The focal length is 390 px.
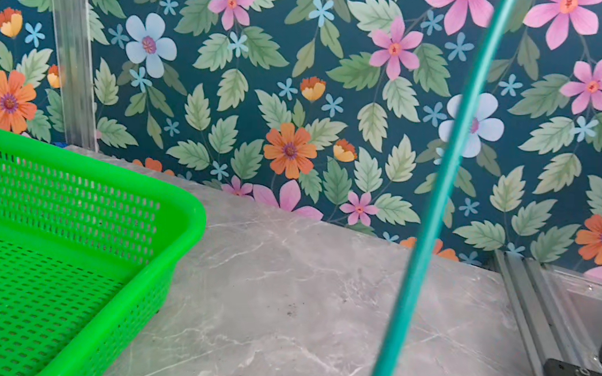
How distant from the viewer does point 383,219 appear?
2.049 feet

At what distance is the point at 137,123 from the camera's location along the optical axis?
67.8 centimetres

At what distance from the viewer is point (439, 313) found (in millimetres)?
440

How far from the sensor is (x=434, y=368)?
1.219 feet

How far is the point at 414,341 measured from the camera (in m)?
0.40

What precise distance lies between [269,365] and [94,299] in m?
0.17

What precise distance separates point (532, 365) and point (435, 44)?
1.275ft

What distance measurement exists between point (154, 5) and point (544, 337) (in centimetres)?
67.8

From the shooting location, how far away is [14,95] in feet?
1.96

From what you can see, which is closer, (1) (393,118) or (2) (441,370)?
(2) (441,370)

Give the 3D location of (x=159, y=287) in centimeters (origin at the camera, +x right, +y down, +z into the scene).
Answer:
(-12.0, 8.0, 34.5)

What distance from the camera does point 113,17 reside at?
62.0cm

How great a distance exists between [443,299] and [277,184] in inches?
12.47

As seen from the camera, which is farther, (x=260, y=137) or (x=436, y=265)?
(x=260, y=137)

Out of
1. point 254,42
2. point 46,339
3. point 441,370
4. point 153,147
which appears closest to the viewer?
point 46,339

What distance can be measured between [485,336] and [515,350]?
0.114 feet

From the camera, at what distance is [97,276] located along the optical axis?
40.1cm

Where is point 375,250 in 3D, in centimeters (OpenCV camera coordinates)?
(10.8, 8.3, 54.1)

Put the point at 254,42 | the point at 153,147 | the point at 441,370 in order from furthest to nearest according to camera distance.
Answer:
the point at 153,147
the point at 254,42
the point at 441,370

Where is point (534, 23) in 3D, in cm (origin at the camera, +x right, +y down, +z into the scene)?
(30.1, -19.8, 47.2)

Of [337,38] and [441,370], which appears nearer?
[441,370]

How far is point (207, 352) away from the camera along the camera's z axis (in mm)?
348

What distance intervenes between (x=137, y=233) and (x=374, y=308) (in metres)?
0.26
